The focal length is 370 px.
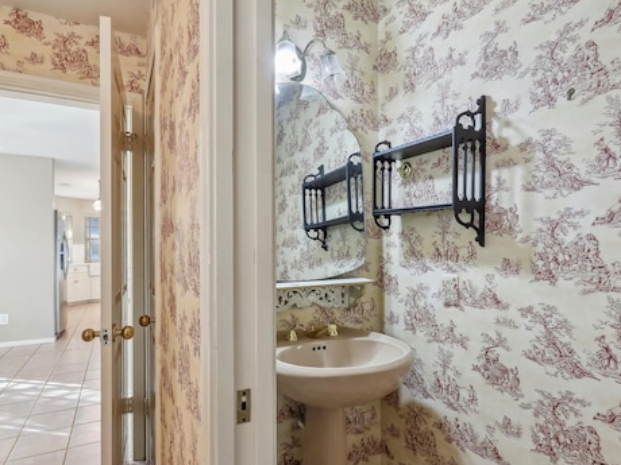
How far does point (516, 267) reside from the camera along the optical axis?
136 cm

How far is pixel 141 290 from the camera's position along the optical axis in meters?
2.02

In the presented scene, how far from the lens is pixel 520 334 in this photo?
1.33 meters

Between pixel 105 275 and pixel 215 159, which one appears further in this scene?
pixel 105 275

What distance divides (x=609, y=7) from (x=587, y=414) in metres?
1.16

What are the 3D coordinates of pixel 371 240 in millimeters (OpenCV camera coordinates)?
(297, 44, 1894)

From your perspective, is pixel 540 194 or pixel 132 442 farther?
pixel 132 442

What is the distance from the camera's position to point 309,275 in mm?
1714

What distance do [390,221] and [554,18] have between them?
93 centimetres

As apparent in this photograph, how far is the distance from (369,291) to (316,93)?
0.98 meters

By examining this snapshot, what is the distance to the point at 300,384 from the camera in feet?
4.08

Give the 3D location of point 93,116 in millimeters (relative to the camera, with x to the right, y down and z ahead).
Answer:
(-2044, -1087, 3383)

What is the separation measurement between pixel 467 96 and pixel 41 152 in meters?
5.15

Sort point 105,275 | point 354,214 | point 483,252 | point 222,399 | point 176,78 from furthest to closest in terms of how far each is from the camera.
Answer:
point 354,214 → point 483,252 → point 105,275 → point 176,78 → point 222,399

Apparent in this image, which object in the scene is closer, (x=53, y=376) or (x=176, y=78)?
(x=176, y=78)

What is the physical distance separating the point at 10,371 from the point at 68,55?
320cm

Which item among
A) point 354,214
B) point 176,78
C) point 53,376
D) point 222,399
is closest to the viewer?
point 222,399

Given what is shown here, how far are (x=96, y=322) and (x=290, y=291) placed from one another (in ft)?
19.0

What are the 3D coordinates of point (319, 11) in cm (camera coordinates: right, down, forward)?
(3, -102, 179)

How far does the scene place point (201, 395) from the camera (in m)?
0.63

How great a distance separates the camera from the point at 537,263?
1.30 m

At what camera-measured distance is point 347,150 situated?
5.98 feet

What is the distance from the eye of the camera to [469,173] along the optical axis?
1.52 m
